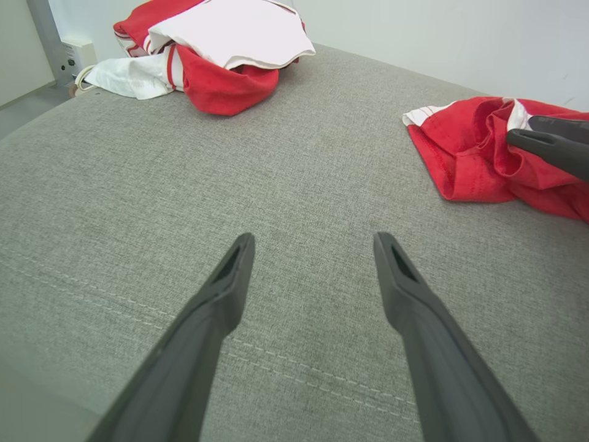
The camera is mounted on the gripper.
From the camera, how far is pixel [543, 327]? Roughly is fine. Don't use digits. Fifteen centimetres
camera to pixel [374, 338] distance pls
Roughly is fine. Don't use digits. Fifteen centimetres
I'm checking: pixel [212, 204] further than 25 centimetres from the camera? No
Check whether the distance from the camera to pixel [449, 58] exceeds 120 centimetres. No
